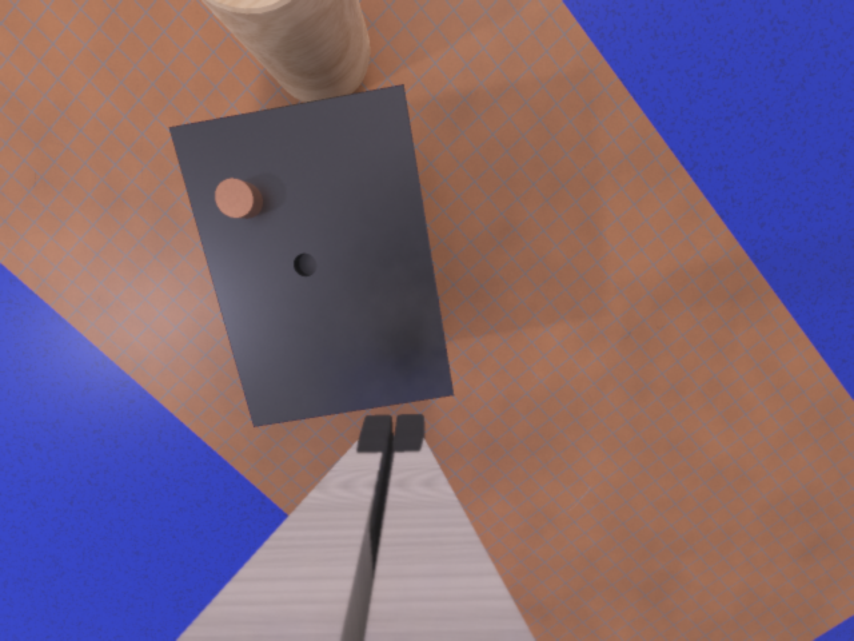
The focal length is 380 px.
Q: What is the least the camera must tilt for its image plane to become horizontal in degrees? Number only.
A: 12
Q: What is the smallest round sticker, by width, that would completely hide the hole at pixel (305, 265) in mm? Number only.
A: 8
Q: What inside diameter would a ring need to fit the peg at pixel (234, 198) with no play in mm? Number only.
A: 12
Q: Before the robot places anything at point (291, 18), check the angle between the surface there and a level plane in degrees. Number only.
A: 90
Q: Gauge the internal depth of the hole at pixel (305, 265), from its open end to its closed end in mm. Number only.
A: 6
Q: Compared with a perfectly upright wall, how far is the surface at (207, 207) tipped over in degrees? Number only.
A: 90
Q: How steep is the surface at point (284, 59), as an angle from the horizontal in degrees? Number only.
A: 90
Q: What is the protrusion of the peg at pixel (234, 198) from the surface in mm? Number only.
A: 7
